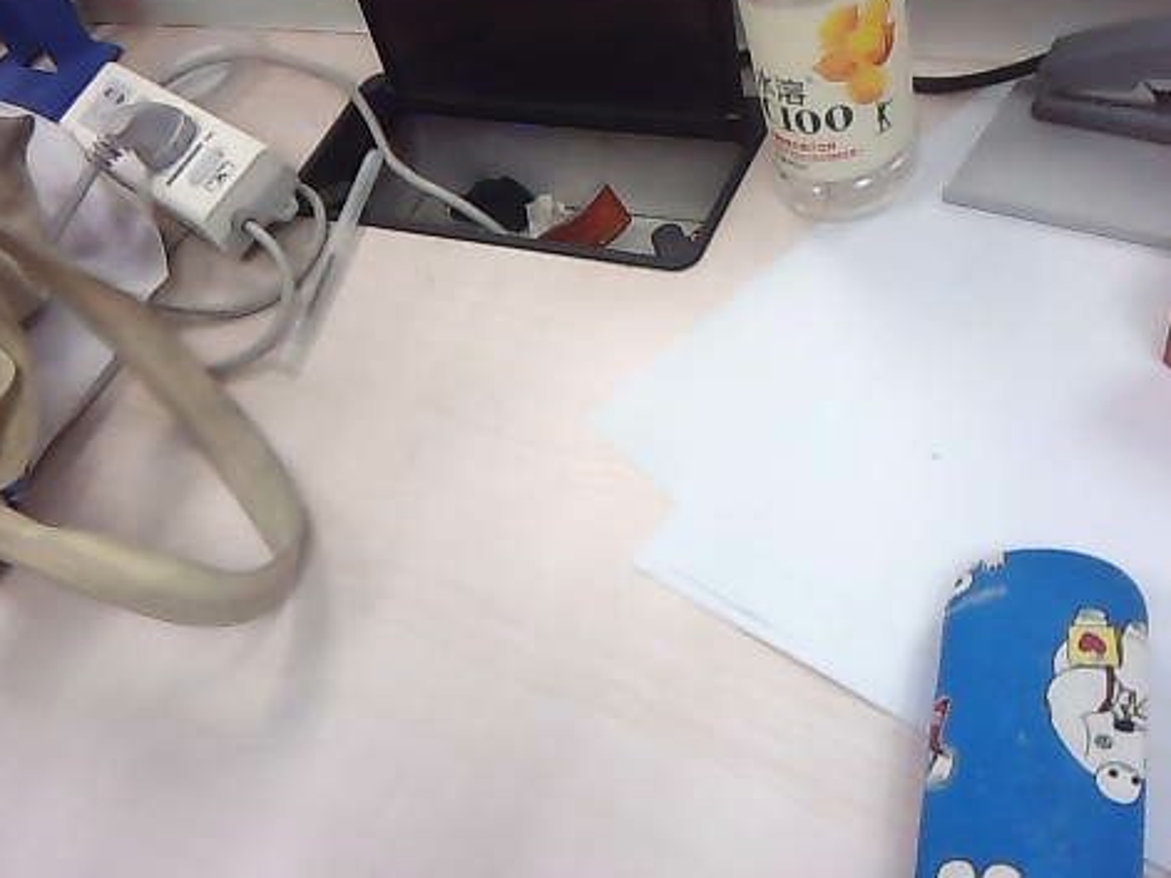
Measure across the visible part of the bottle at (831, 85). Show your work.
Actual size: about 6.5 cm
Edge pixels: (755, 94), (911, 77)
Size in the image = sqrt((911 - 755)^2 + (94 - 77)^2) = 157 px
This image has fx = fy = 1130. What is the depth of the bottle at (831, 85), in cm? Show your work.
Depth = focal length * actual size / size in the image = 1130 * 6.5 / 157 = 46.8 cm
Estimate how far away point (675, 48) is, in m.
0.57
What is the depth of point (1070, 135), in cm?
50.4
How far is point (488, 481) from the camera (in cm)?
50.3
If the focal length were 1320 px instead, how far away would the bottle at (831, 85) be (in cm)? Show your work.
Depth = focal length * actual size / size in the image = 1320 * 6.5 / 157 = 54.6 cm
